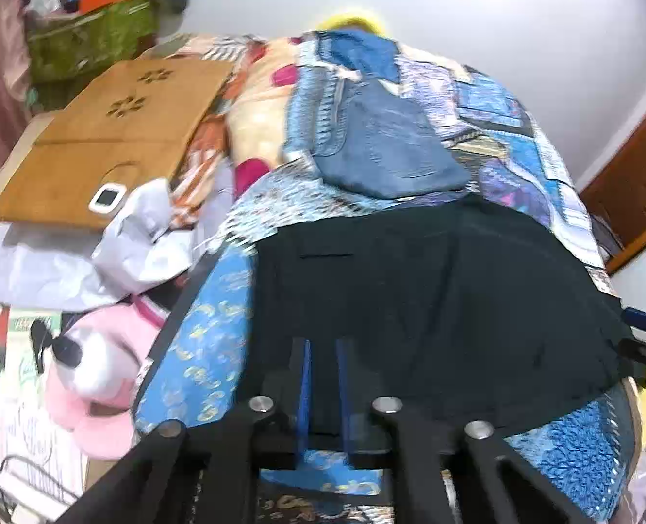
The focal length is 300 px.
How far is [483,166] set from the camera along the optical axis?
1.282ft

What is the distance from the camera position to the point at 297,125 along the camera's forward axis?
17.47 inches

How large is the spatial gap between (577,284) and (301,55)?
0.674m

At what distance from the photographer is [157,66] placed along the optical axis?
50.3 centimetres

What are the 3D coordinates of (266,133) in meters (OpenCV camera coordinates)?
(-0.079, -0.181, 0.387)

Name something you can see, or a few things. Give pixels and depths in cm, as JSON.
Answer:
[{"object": "wooden lap desk", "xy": [115, 139], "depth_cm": 35.8}, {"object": "patterned bedspread", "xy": [197, 347], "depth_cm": 23.3}, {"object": "pink plush toy", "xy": [91, 372], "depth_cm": 18.9}]

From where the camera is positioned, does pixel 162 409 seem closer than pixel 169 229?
Yes

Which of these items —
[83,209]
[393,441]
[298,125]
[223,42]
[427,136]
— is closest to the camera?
[393,441]

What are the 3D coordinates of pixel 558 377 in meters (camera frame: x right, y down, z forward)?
(0.193, 0.092, 0.174)

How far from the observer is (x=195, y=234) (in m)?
0.341

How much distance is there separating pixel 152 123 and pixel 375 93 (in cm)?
41.2

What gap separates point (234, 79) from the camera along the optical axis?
25.44 inches

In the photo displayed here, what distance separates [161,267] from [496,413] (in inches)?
13.71

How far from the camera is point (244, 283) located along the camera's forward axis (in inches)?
11.02

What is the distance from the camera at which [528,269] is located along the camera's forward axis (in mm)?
244

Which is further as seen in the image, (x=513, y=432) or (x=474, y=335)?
(x=474, y=335)

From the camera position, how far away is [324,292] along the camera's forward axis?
232 mm

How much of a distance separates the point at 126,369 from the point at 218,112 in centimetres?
50.6
